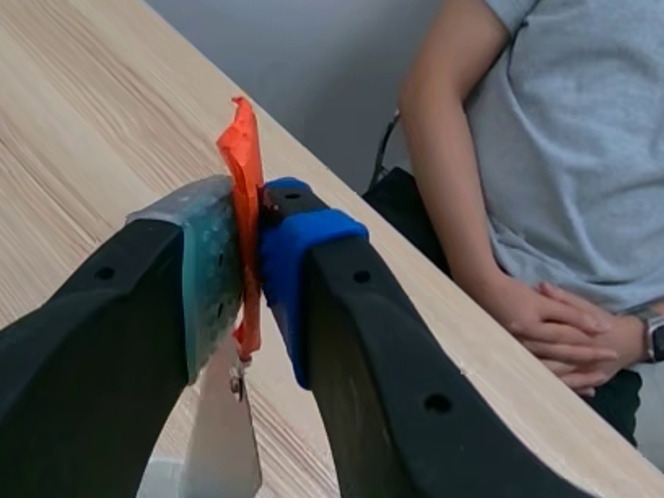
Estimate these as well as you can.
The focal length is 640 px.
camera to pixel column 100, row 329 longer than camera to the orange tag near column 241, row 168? no
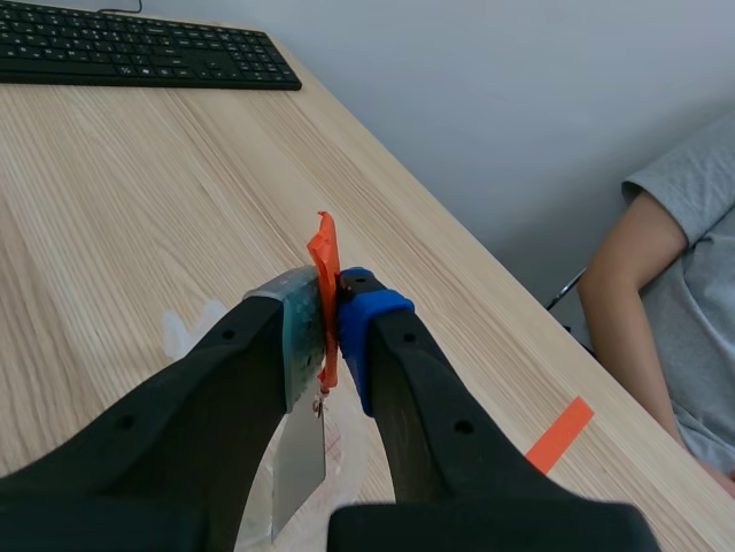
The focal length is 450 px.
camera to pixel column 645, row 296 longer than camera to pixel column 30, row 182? yes
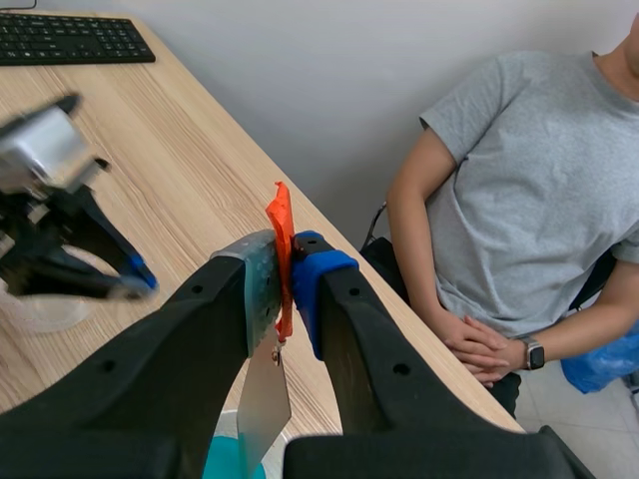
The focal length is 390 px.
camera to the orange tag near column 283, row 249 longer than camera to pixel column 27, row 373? no
